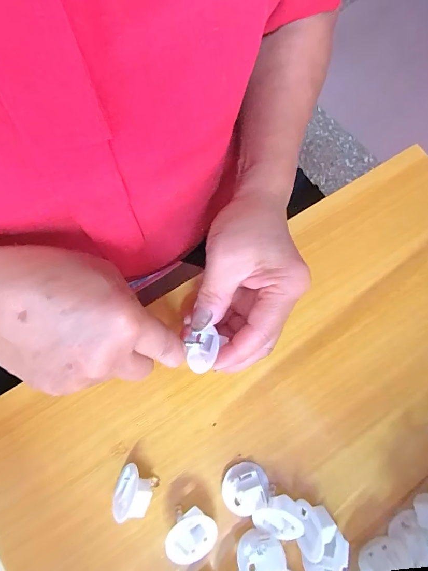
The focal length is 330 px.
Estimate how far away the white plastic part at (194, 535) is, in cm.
22.0
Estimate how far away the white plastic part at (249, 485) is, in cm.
22.9
